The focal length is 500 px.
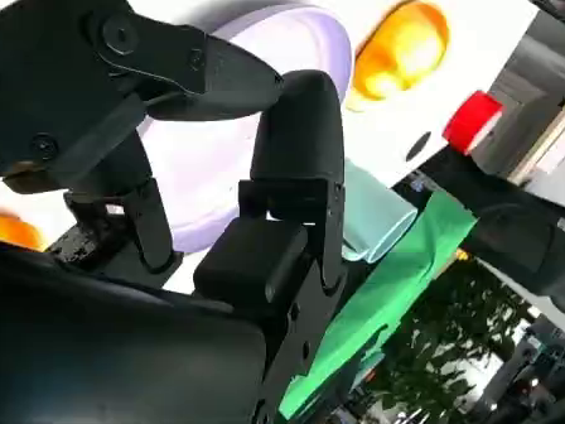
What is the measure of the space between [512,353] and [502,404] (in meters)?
0.449

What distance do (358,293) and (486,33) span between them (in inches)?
23.81

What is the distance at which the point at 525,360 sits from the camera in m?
4.275

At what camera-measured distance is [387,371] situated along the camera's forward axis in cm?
427.5

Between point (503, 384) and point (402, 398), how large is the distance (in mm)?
921

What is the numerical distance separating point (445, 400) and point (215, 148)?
448.4 cm

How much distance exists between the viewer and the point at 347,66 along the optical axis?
1.157ft

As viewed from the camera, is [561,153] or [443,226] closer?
[443,226]

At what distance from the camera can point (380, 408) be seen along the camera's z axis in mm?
4283

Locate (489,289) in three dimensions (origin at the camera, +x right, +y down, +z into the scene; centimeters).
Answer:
(178.6, 67.1, 426.5)

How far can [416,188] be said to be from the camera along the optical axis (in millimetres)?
1247

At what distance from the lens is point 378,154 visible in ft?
2.059

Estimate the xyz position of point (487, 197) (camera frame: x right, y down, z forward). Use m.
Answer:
(0.625, -0.044, 1.516)

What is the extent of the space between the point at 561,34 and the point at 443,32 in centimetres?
234.8

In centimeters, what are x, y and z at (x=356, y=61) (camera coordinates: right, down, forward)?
(6.0, -12.2, 40.3)

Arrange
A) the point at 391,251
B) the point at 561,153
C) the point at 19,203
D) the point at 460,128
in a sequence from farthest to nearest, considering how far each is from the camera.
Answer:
1. the point at 561,153
2. the point at 391,251
3. the point at 460,128
4. the point at 19,203

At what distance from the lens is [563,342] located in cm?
418.1

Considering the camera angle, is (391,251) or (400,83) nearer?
(400,83)

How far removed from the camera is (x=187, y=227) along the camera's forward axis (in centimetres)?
35.6

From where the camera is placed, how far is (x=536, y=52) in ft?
7.694

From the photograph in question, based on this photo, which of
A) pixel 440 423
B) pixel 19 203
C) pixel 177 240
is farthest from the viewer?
pixel 440 423

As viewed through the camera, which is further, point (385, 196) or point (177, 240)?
point (385, 196)

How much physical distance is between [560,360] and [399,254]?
3.894m
